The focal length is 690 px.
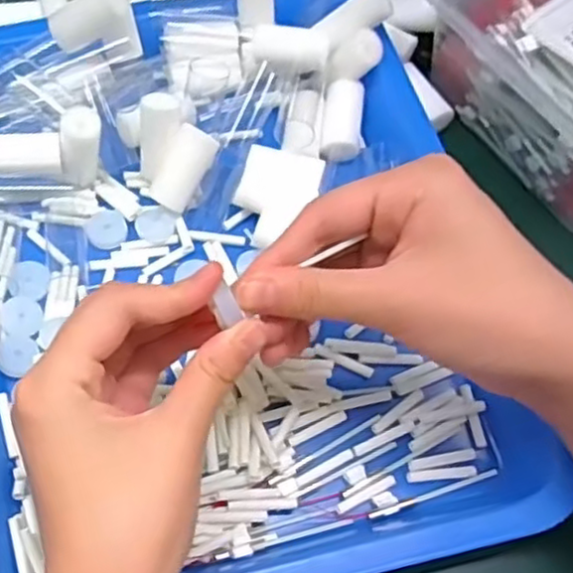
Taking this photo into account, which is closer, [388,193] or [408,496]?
[388,193]

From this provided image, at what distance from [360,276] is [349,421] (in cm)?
10.0

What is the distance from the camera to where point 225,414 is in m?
0.310

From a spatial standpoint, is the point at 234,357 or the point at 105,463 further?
the point at 234,357

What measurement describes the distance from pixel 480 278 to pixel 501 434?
11.6cm

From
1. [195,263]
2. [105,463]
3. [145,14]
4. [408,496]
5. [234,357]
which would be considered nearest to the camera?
[105,463]

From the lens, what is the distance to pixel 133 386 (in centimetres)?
26.2

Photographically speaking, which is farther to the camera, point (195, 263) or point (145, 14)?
point (145, 14)

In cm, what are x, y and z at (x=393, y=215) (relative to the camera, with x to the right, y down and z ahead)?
(3.6, -2.3, 25.5)

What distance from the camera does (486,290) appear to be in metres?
0.246

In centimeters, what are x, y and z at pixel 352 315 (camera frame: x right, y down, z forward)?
(2.2, 1.1, 25.0)

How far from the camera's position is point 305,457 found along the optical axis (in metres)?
0.311

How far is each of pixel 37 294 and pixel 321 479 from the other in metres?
0.166

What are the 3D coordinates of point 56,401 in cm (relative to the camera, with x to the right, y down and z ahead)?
(-7.4, 3.7, 21.1)

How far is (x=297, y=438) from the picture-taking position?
1.034ft

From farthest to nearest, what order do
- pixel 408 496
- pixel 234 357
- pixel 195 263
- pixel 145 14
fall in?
1. pixel 145 14
2. pixel 195 263
3. pixel 408 496
4. pixel 234 357

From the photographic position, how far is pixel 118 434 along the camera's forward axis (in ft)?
0.708

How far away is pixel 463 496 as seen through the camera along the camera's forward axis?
0.314 meters

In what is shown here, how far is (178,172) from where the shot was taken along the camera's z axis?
1.178 ft

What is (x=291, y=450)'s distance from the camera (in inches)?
12.21

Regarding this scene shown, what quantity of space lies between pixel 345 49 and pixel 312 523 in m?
0.251

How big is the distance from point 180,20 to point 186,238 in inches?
5.09

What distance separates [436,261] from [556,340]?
0.047m
